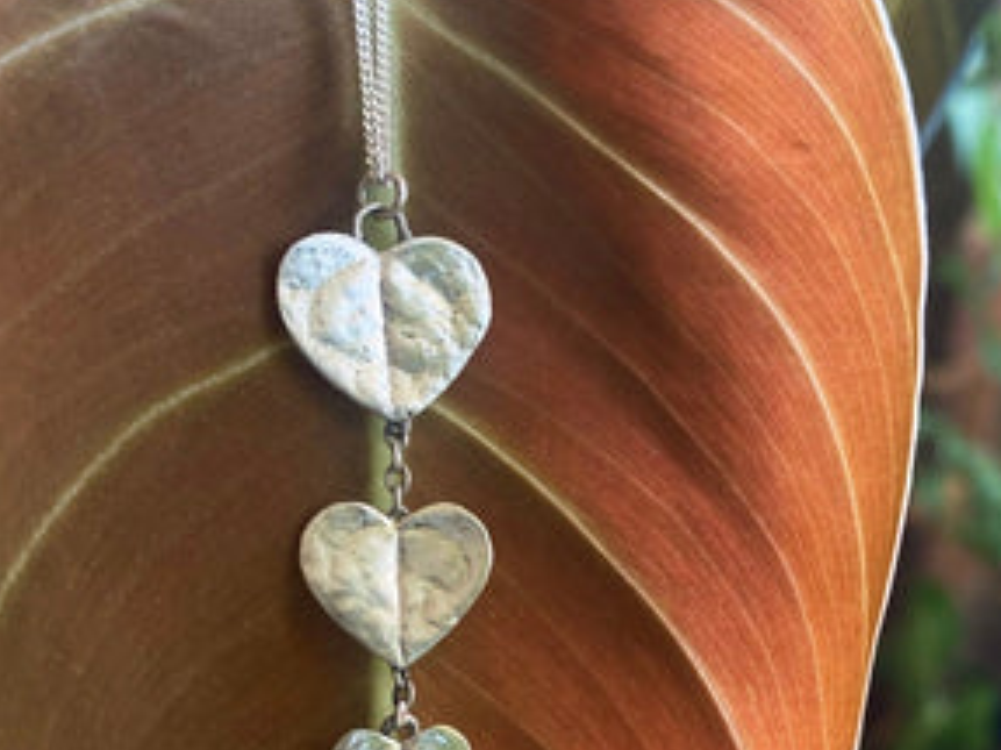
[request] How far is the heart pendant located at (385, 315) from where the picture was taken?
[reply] 20.4 cm
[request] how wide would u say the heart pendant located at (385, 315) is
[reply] 1.7 cm
